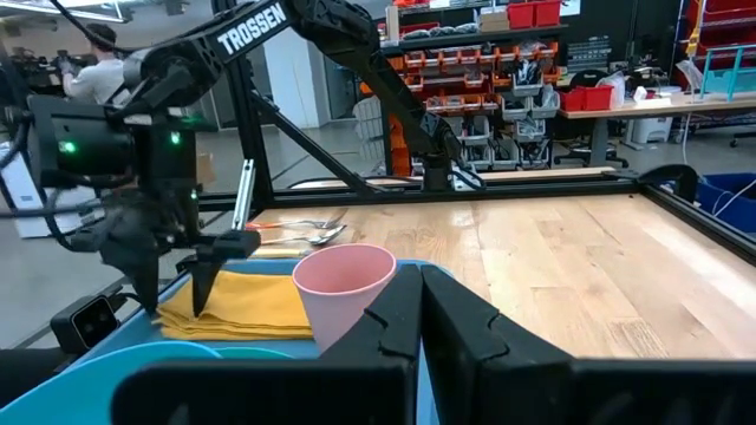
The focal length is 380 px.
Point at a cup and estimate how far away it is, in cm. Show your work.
Pixel: (345, 273)
Endpoints: (306, 313), (374, 245)
Size in pixels = sqrt((374 - 306)^2 + (313 - 245)^2) = 96 px
True size ≈ 8.2 cm
Distance = focal length * true size / size in pixels = 380 * 8.2 / 96 = 32.5 cm
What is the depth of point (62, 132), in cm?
30.8
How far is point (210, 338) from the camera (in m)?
0.407
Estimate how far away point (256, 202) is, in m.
0.799
